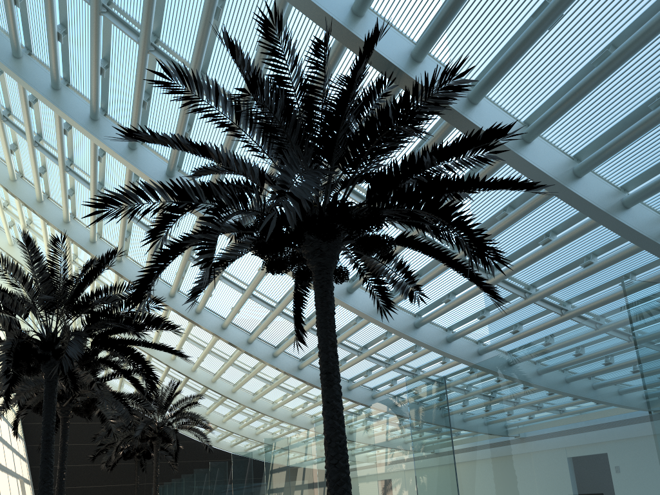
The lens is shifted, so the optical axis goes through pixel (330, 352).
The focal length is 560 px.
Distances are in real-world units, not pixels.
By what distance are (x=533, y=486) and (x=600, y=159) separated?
5.13m

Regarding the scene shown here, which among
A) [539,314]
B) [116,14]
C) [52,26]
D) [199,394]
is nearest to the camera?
[116,14]

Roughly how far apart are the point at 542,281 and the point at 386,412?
222 inches

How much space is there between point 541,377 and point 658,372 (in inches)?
57.3

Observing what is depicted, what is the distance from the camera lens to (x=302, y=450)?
10.6 m

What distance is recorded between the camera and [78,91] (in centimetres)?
1213

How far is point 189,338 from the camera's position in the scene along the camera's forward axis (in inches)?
828

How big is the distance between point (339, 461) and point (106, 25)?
9126 millimetres

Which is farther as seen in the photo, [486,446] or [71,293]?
[71,293]

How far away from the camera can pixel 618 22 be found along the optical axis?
6.55 m

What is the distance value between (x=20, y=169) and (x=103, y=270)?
25.9 ft

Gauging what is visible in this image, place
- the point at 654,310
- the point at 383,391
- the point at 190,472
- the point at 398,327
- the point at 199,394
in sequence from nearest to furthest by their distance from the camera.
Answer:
1. the point at 654,310
2. the point at 398,327
3. the point at 383,391
4. the point at 199,394
5. the point at 190,472

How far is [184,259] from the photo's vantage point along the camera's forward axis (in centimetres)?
1532

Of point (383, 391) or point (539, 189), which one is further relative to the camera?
point (383, 391)

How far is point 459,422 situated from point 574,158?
4.83 meters

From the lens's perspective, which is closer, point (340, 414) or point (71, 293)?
point (340, 414)

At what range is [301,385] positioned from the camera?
2167 cm

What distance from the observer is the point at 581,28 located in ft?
84.0

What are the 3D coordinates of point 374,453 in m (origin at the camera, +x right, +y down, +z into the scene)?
(0.63, 1.42, 7.89)

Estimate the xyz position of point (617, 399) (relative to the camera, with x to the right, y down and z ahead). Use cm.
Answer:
(218, 36, 426)

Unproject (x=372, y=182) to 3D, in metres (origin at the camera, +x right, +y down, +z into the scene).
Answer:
(0.54, -2.12, 7.02)

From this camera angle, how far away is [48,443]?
10269 mm

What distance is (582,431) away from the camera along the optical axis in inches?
179
